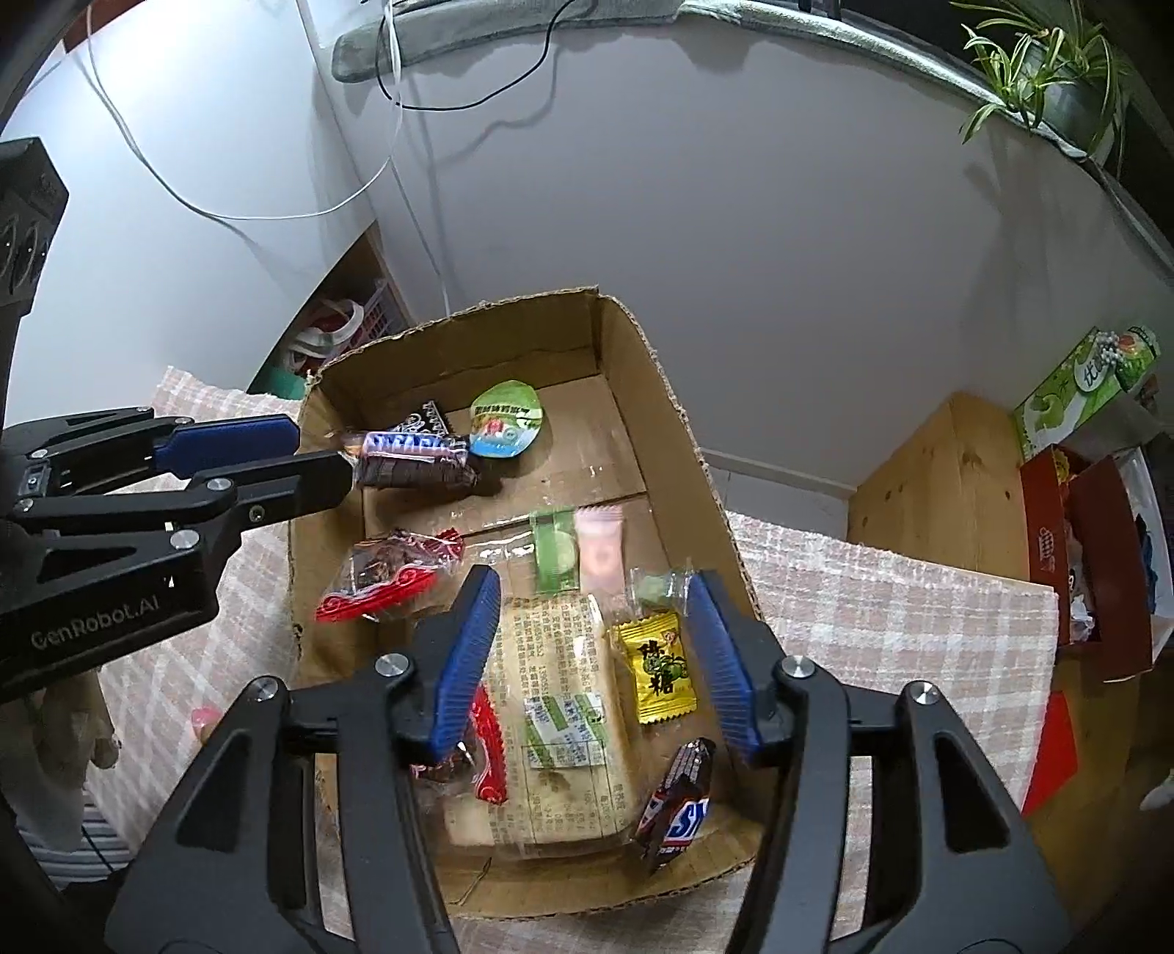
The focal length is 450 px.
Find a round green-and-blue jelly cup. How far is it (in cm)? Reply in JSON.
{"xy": [507, 419], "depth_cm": 22.5}
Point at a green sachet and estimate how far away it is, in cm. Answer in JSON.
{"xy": [555, 551], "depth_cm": 21.2}
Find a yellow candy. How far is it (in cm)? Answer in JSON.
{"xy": [657, 668], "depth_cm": 17.6}
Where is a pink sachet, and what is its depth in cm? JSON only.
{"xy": [602, 547], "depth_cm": 21.2}
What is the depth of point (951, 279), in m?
0.40
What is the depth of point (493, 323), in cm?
21.7
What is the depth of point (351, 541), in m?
0.21
